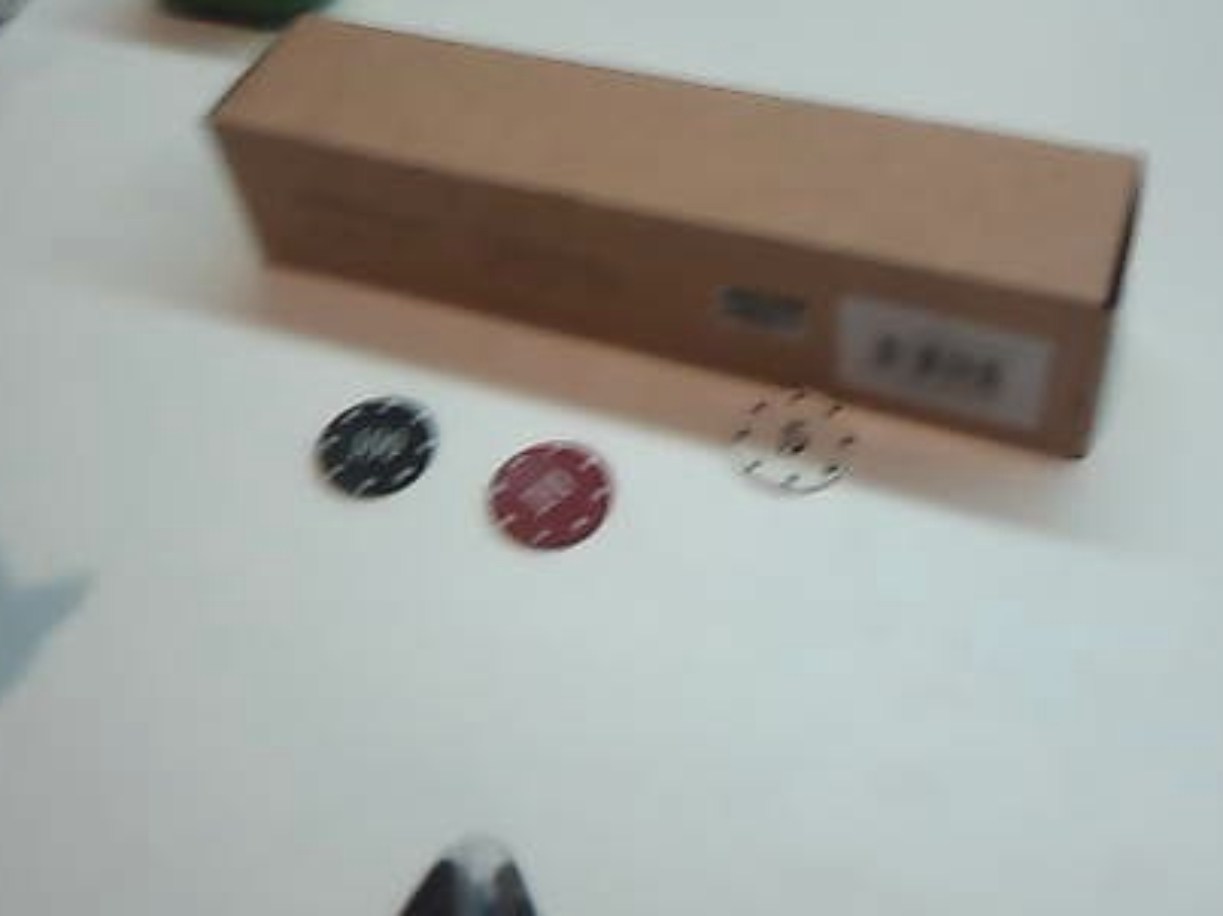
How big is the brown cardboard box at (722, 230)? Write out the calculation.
Real size ≈ 28.7 cm
Opposite edges: (216, 129), (1115, 309)
Size in pixels = sqrt((1115 - 216)^2 + (309 - 129)^2) = 917 px
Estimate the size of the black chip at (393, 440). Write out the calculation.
Real size ≈ 3.7 cm
Opposite edges: (325, 475), (430, 422)
Size in pixels = sqrt((430 - 325)^2 + (475 - 422)^2) = 118 px
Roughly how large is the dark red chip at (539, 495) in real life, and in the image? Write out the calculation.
Real size ≈ 3.8 cm
Opposite edges: (490, 495), (611, 495)
Size in pixels = 611 - 490 = 121 px
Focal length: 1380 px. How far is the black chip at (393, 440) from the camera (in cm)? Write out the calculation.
Distance = focal length * real size / size in pixels = 1380 * 3.7 / 118 = 43.3 cm
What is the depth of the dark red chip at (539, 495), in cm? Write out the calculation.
Distance = focal length * real size / size in pixels = 1380 * 3.8 / 121 = 43.3 cm
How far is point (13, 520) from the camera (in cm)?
44.2
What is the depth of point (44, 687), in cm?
40.1
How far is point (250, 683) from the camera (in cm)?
39.4
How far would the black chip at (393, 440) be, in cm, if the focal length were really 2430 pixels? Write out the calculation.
Distance = focal length * real size / size in pixels = 2430 * 3.7 / 118 = 76.2 cm
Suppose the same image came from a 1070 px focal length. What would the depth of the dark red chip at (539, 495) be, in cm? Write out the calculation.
Distance = focal length * real size / size in pixels = 1070 * 3.8 / 121 = 33.6 cm
